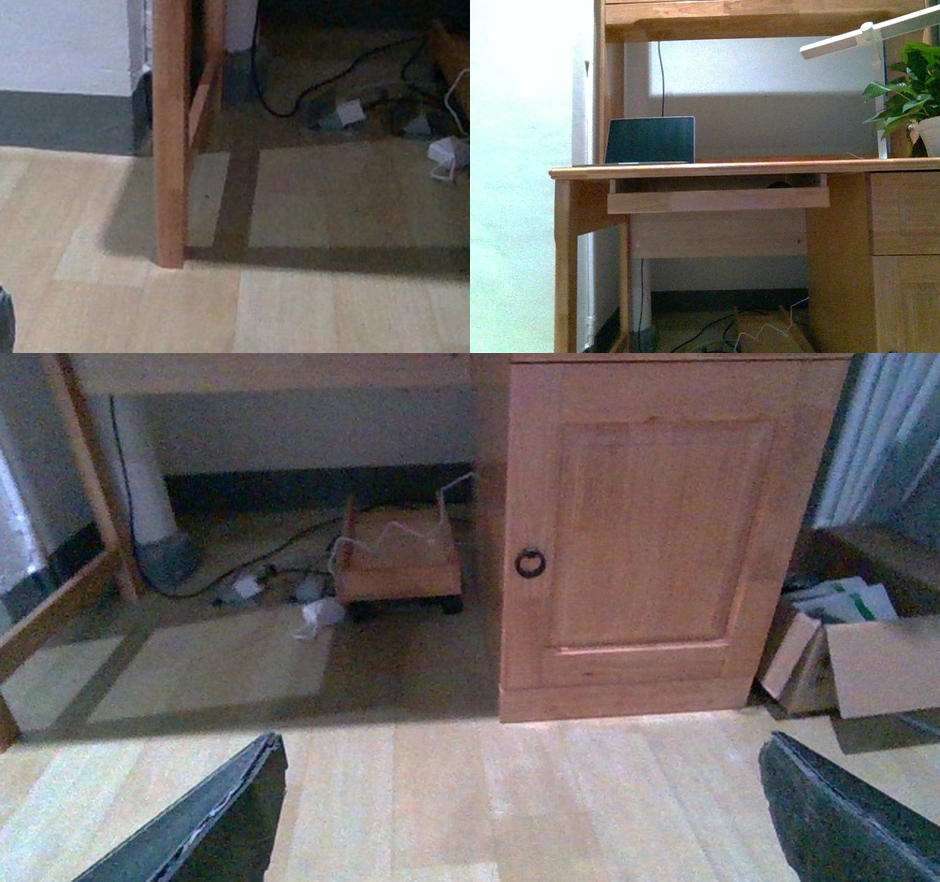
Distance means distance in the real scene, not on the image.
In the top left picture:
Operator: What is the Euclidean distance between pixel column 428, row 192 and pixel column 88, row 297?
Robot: 22.0 inches
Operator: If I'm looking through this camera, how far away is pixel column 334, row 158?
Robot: 45.6 inches
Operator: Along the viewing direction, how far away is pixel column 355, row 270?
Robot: 35.9 inches
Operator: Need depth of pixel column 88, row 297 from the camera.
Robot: 33.3 inches
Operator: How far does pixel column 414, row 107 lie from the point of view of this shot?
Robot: 52.6 inches
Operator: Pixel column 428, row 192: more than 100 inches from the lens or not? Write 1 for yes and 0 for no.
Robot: 0
